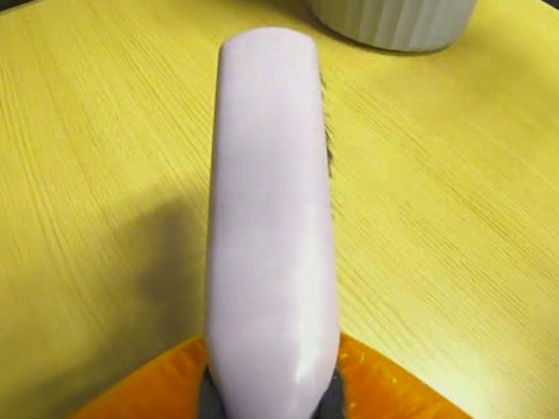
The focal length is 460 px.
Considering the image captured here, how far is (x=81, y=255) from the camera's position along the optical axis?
0.257 meters

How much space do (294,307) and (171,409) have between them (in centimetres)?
4.5

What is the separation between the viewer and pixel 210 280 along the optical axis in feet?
0.400

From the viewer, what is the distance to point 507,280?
269 mm

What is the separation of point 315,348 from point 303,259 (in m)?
0.027

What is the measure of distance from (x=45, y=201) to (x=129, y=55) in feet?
0.585

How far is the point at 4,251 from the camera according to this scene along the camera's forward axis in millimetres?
250

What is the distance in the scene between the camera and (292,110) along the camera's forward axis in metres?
0.137

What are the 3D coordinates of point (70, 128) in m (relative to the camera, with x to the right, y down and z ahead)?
(-0.160, -0.066, 0.311)

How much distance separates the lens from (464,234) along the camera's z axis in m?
0.288

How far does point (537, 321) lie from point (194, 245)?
22.7 cm

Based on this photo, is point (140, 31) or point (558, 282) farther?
point (140, 31)

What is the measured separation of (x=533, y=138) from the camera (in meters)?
0.343

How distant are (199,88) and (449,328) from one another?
0.274 meters

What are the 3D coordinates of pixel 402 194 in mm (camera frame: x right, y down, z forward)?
(86, -10, 305)

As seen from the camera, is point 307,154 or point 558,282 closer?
point 307,154

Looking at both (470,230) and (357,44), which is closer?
(470,230)

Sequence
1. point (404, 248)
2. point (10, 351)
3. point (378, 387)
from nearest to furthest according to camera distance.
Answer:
point (378, 387), point (10, 351), point (404, 248)

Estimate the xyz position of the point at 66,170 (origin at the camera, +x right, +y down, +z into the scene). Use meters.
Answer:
(-0.150, -0.027, 0.290)

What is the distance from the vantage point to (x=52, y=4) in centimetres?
40.1

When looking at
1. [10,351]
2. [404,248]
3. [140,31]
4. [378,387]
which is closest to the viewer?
[378,387]

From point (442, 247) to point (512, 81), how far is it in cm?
23.5

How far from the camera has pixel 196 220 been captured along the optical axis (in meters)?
0.280
